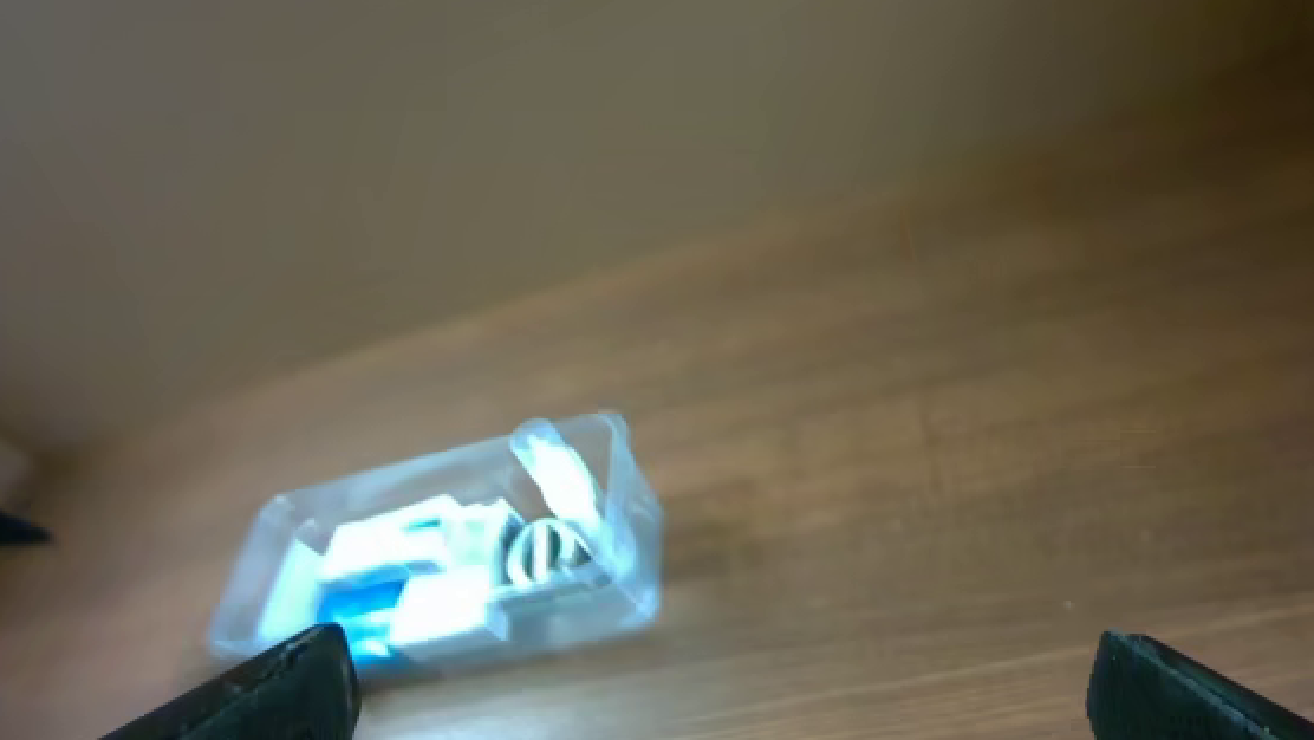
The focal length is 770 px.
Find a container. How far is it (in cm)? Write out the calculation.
Position in the image: (473, 552)
Opposite edges: (218, 608), (661, 509)
Span in pixels = √((661 − 218)² + (608 − 509)²) = 454 px
Physical span ≈ 32.6 cm
Distance = focal length × physical span / span in pixels = 770 × 32.6 / 454 = 55.3 cm
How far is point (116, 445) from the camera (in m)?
0.935
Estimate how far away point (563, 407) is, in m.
0.717
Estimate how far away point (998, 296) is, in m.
0.639
